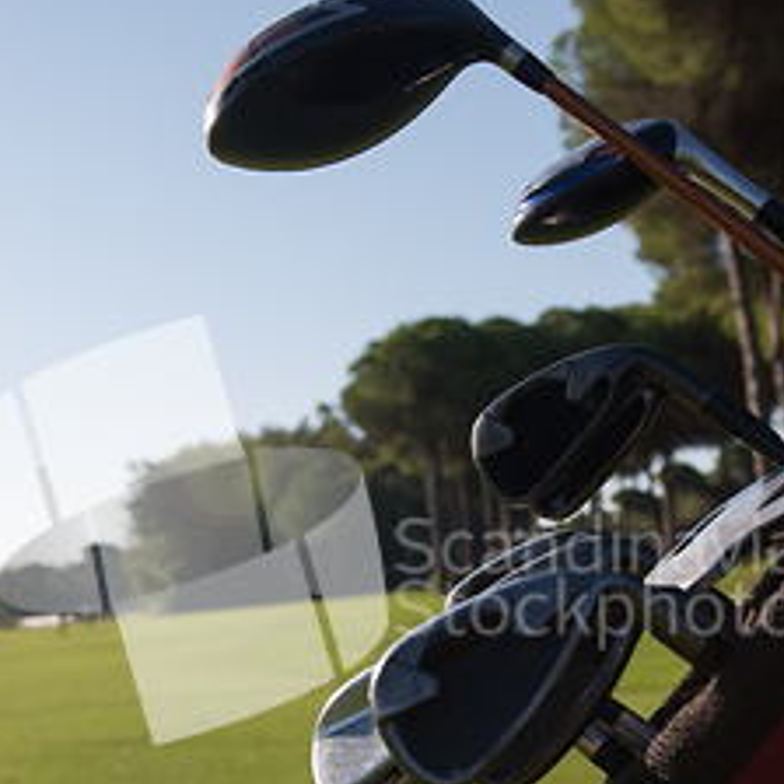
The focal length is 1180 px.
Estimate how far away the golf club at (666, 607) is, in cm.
32.5
